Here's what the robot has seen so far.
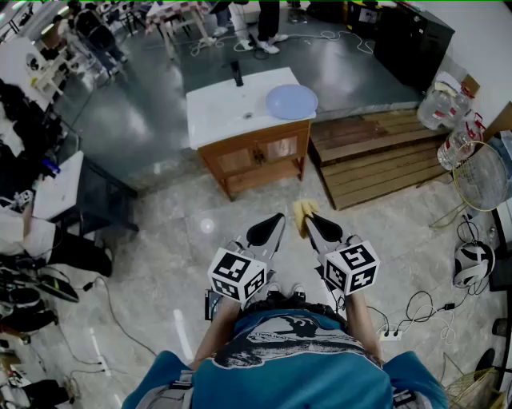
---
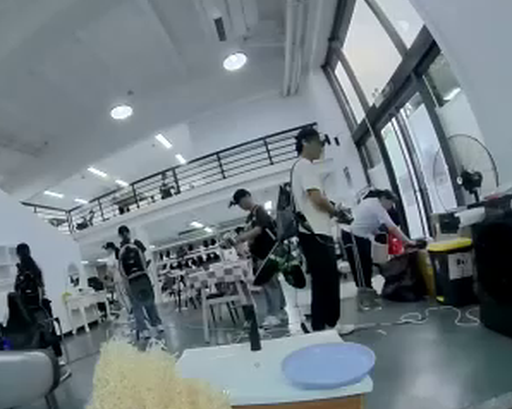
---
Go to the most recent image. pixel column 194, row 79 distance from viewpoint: 5.91 meters
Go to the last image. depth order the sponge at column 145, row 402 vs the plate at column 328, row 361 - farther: the plate
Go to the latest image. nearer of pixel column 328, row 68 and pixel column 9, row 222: pixel column 9, row 222
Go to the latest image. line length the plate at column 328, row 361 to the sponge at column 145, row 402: 0.72 meters
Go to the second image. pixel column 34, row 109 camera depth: 4.08 meters
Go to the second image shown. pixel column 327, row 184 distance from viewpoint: 6.51 meters
